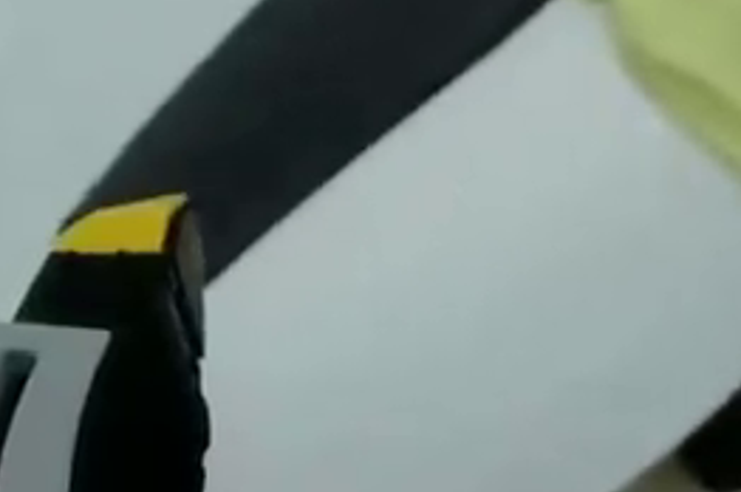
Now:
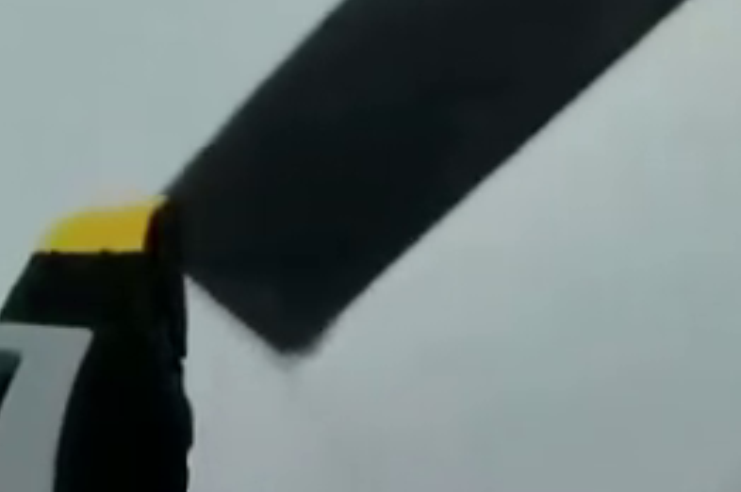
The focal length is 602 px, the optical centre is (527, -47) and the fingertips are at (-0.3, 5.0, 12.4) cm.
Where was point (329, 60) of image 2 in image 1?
[199, 102]
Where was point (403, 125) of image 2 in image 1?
[248, 157]
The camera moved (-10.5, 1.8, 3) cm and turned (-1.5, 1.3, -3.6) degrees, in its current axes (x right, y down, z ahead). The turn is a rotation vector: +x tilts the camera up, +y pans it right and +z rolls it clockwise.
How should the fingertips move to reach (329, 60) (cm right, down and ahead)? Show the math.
Same point in image 1: (199, 102)
Lens distortion: too large to triangulate
Depth ≈ 25.1 cm
Right of the camera ≈ -8.7 cm
Down from the camera ≈ 4.7 cm
Offset = (right, down, depth) - fingertips = (-8.7, 4.7, 25.1) - (-0.3, 5.0, 12.4) = (-8.4, -0.3, 12.7) cm
Would the fingertips close on that exact spot? no
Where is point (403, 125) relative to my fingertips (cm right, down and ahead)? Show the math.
Same point in image 1: (248, 157)
Lens distortion: too large to triangulate
Depth ≈ 23.4 cm
Right of the camera ≈ -5.1 cm
Down from the camera ≈ 7.0 cm
Offset = (right, down, depth) - fingertips = (-5.1, 7.0, 23.4) - (-0.3, 5.0, 12.4) = (-4.8, 2.0, 11.0) cm
Would the fingertips close on that exact spot? no
